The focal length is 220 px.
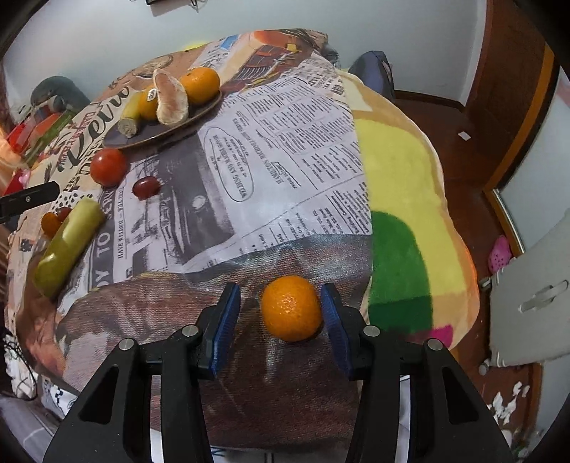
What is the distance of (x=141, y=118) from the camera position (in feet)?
0.815

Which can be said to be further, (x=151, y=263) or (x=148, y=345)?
(x=151, y=263)

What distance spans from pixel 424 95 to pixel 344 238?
76.08 inches

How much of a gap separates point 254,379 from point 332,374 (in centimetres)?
4.5

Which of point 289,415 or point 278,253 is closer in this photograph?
point 289,415

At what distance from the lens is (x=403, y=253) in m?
0.139

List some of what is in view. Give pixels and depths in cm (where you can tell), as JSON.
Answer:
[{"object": "grey chair", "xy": [531, 296]}, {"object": "small orange", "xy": [291, 308], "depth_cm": 10.8}, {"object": "wooden floor", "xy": [474, 118]}]

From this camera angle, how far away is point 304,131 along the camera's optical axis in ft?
0.677

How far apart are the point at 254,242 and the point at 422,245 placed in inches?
5.10

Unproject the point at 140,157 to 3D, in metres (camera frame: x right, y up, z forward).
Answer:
(-0.169, 0.095, 0.218)

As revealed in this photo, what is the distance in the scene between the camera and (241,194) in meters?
0.169

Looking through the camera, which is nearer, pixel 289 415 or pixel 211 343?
pixel 211 343

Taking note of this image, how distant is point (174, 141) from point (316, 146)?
0.167 meters

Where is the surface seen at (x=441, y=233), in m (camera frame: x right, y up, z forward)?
(0.148, 0.002, 0.160)

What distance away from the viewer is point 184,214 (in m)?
0.170

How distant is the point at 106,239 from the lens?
159mm

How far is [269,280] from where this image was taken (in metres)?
0.138

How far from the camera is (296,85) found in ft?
0.852
